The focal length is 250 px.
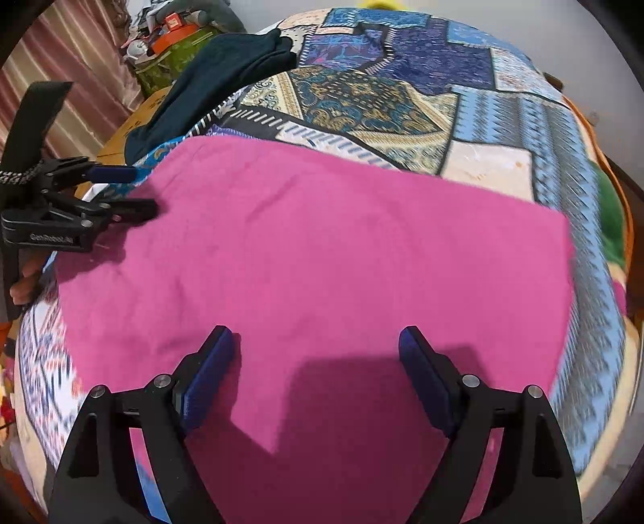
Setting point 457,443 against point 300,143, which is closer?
point 457,443

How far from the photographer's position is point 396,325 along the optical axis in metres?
0.119

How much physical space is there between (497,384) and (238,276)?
0.520 ft

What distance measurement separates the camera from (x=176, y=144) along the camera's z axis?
8.44 inches

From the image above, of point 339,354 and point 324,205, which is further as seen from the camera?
point 324,205

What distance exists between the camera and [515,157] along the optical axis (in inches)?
6.61

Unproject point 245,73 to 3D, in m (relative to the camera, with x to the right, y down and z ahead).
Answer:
(-0.094, -0.264, 0.254)

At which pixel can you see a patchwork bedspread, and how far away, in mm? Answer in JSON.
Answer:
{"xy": [403, 101], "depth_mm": 248}

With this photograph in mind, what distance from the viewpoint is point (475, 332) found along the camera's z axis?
0.111 meters

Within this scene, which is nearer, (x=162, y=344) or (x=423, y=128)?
(x=162, y=344)

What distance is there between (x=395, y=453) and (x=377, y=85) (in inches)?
13.84

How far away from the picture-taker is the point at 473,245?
0.135 m

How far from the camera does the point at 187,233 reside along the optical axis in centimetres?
15.3

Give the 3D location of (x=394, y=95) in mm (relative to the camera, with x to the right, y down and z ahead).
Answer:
(99, -212, 244)

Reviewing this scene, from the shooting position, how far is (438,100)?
243 mm

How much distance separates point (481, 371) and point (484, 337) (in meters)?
0.018

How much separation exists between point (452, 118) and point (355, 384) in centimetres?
29.9

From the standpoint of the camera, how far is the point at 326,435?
3.77 inches
